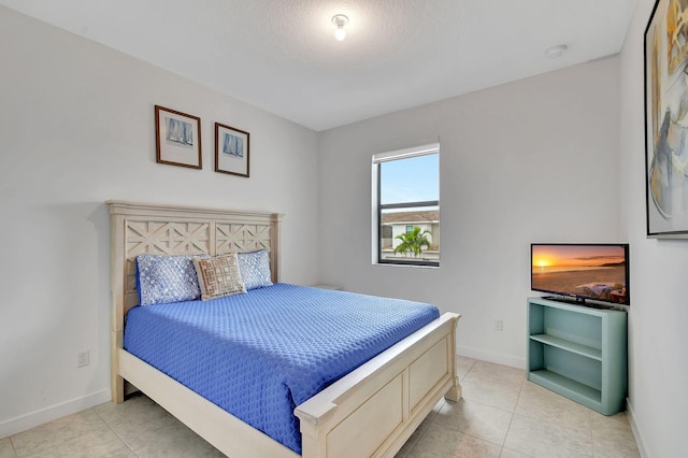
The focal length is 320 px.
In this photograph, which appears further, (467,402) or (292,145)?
(292,145)

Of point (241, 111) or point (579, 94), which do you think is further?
point (241, 111)

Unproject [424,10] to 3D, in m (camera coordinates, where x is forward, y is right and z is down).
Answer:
(2.02, 0.50, -1.36)

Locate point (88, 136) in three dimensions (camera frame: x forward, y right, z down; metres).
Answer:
(2.35, -1.85, -0.67)

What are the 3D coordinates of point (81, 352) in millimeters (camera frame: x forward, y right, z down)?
(2289, -1860, 871)

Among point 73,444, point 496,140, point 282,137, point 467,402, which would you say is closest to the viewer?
point 73,444

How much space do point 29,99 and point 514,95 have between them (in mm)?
3707

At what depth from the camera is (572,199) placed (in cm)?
267

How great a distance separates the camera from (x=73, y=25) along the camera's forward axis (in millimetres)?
2193

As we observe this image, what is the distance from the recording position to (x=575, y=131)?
8.70 ft

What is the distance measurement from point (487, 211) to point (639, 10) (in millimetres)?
1665

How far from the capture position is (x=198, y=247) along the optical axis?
2.92 meters

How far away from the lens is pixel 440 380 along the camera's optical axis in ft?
7.23

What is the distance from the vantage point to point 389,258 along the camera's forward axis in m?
3.95

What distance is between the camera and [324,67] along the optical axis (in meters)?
2.70

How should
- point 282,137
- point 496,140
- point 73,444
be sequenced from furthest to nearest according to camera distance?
point 282,137
point 496,140
point 73,444

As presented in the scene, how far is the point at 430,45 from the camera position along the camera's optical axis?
2387mm

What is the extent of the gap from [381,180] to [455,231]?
3.93 feet

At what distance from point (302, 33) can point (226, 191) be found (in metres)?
1.67

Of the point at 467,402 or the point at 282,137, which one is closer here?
the point at 467,402

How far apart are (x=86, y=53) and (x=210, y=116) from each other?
3.21 ft

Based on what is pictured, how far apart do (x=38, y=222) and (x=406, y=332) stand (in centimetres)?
249

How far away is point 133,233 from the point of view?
8.22 feet
